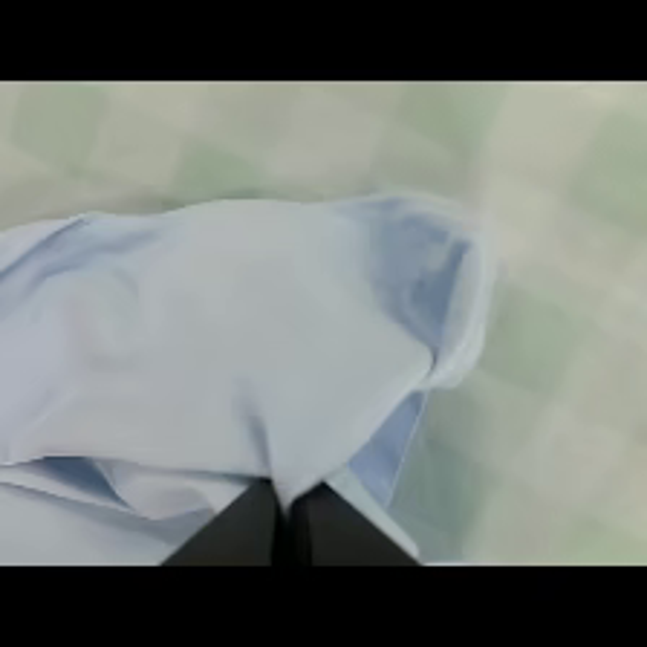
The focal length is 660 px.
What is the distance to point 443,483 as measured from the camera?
0.32m

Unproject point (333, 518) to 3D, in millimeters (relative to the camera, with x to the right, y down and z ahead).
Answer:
(12, 37, 156)

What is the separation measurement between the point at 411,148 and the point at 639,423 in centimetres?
16.1

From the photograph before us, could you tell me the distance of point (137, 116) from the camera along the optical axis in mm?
306

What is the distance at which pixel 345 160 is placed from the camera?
0.972ft

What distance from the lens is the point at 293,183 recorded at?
0.989 feet

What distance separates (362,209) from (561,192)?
85mm

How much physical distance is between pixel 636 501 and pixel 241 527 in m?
0.24

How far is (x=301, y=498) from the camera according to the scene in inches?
6.74

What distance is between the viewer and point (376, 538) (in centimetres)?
14.4

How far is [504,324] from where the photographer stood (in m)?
0.30

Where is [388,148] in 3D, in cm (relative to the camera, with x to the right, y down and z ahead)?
(4.8, -9.3, 29.2)

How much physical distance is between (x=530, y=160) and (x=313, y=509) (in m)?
0.20

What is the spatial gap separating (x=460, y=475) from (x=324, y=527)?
187mm

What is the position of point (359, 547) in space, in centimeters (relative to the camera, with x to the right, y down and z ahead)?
(1.7, 4.0, 14.0)

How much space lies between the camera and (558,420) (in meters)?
0.31

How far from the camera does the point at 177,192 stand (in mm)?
310
